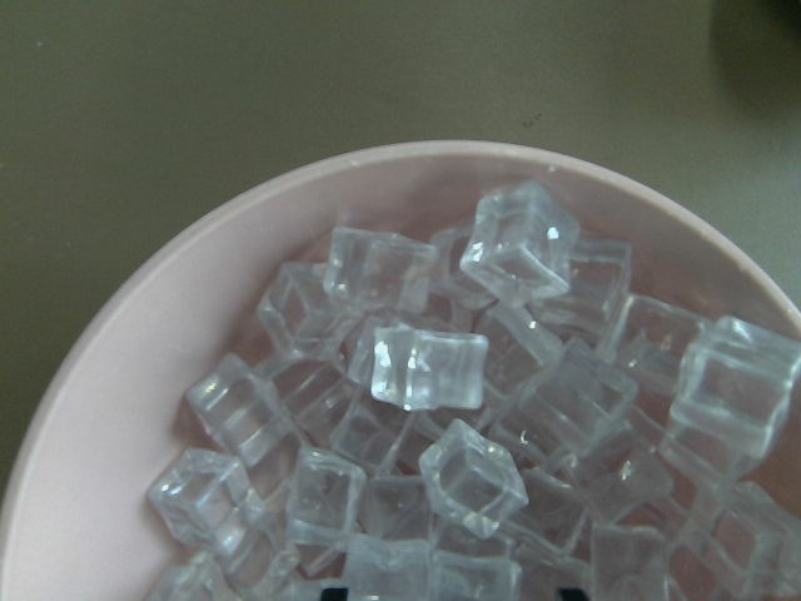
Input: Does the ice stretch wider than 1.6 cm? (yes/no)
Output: Yes
